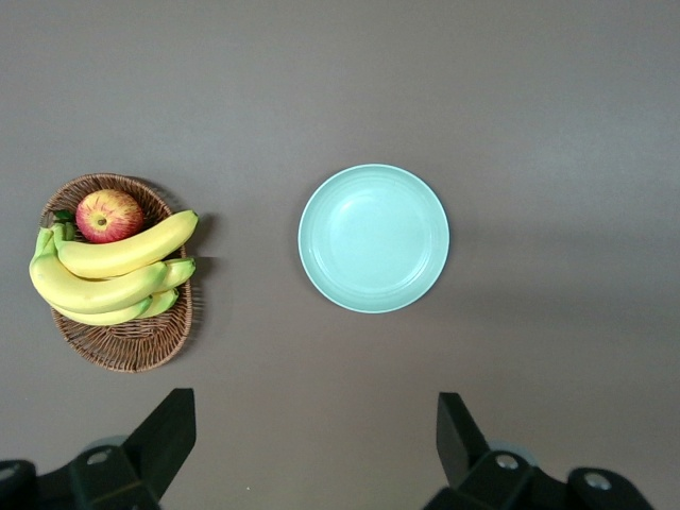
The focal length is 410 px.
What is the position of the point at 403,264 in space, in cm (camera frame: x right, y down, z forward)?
(8.2, 0.6, 56.6)

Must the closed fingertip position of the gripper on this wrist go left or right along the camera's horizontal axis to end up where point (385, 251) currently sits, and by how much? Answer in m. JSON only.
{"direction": "right", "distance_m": 0.068}

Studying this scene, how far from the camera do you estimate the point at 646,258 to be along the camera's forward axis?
0.556 m

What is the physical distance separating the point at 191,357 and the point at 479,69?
22.26 inches

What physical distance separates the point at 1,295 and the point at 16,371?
4.73 inches

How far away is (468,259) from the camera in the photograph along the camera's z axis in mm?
567

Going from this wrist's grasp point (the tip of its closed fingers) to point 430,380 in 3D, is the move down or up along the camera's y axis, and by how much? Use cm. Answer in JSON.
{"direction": "down", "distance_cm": 11.5}

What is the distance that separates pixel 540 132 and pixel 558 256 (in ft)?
0.553

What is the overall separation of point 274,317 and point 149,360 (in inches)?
7.49

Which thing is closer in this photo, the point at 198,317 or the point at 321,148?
the point at 321,148

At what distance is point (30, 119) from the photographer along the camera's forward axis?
0.559 metres

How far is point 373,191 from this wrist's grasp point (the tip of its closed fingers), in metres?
0.420

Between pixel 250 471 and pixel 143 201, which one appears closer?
pixel 143 201

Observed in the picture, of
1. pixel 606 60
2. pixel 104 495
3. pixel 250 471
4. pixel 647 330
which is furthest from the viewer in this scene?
pixel 250 471

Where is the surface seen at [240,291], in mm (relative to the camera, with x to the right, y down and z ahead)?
(-147, 46, 590)

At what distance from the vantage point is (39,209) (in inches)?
22.86

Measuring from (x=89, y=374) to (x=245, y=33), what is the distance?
1.786ft

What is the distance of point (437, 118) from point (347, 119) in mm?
117

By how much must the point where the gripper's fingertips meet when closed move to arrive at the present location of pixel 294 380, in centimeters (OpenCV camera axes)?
(-6.2, 11.8, 44.6)

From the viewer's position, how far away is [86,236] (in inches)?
20.42

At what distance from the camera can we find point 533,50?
518mm

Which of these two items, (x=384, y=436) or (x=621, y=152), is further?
(x=384, y=436)

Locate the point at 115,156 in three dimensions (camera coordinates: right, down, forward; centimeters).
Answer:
(-31.4, -14.2, 56.3)

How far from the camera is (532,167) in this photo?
21.33 inches

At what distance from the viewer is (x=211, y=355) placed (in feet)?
1.998

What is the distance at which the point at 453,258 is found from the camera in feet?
1.863

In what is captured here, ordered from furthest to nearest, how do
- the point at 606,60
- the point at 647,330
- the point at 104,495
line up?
the point at 647,330, the point at 606,60, the point at 104,495
